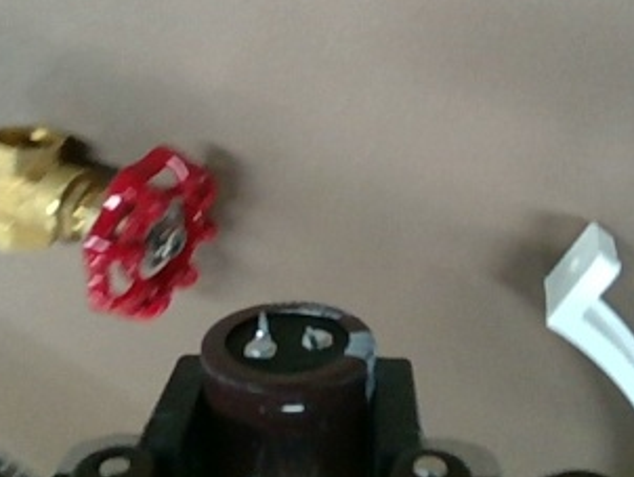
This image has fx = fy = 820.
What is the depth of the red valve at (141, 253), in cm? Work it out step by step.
Actual span ≈ 4.8 cm
Edges: (115, 312), (186, 157)
Apparent span = √((186 - 115)² + (312 - 157)²) = 170 px
Distance from the camera = focal length · actual span / apparent span = 820 · 4.8 / 170 = 23.2 cm
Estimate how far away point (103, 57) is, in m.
0.257
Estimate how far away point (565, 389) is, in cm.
25.9
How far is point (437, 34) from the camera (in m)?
0.238
